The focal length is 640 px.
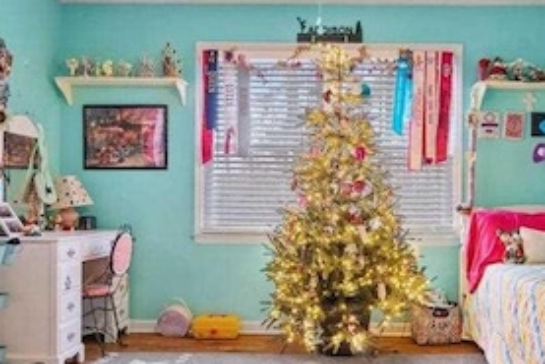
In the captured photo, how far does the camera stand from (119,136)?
16.1 feet

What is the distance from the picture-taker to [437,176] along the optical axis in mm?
4703

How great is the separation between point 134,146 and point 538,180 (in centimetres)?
301

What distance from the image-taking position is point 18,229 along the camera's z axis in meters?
3.84

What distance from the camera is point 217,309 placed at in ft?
15.6

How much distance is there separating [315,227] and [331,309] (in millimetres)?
530

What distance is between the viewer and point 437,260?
4.62m

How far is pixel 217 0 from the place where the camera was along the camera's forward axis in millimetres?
4769

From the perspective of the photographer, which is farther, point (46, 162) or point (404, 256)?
point (46, 162)

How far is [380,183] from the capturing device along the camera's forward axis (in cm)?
400

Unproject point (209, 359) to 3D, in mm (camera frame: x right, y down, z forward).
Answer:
(-377, 1090, 3920)

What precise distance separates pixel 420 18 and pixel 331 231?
185 centimetres

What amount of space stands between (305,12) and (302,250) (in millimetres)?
1861

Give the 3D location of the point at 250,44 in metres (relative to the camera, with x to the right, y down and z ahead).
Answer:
(-0.14, -1.01, 4.80)

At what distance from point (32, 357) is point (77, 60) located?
2.22 metres

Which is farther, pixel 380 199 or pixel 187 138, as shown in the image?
pixel 187 138

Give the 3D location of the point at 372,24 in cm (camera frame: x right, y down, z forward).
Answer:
(75, -116, 471)

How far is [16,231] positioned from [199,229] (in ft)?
4.48

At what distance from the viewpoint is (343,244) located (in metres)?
3.90

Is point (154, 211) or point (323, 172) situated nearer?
point (323, 172)

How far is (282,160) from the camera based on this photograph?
481 centimetres
